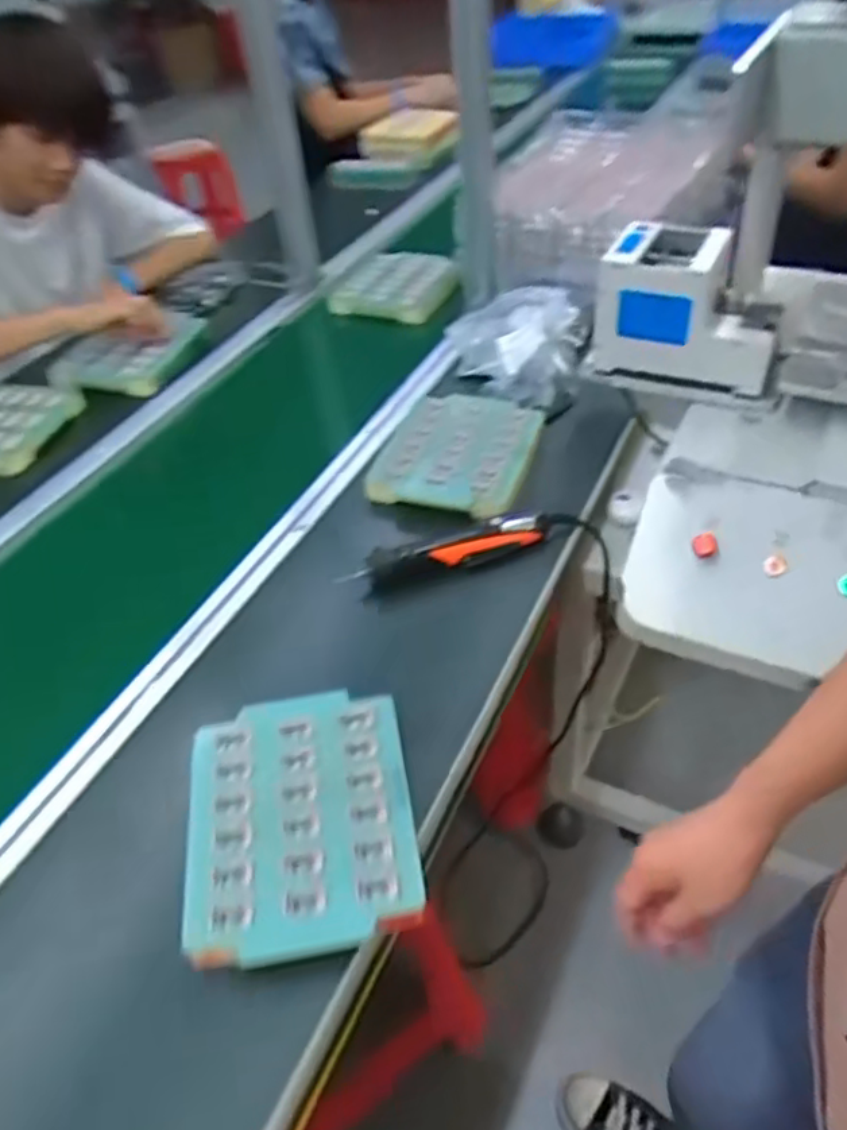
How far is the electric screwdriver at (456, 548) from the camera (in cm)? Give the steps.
Opposite edges: (338, 582), (576, 519)
True size across the line of sight ≈ 27.6 cm
Size in pixels = √((576 - 338)² + (582 - 519)²) = 246 px
Focal length ≈ 810 px
Distance from the camera = focal length × true size / size in pixels = 810 × 27.6 / 246 = 90.9 cm
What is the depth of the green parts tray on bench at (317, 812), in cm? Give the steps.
Opposite edges: (305, 695), (305, 958)
True size across the line of sight ≈ 21.5 cm
Size in pixels = 958 - 695 = 263 px
Distance from the camera = focal length × true size / size in pixels = 810 × 21.5 / 263 = 66.2 cm
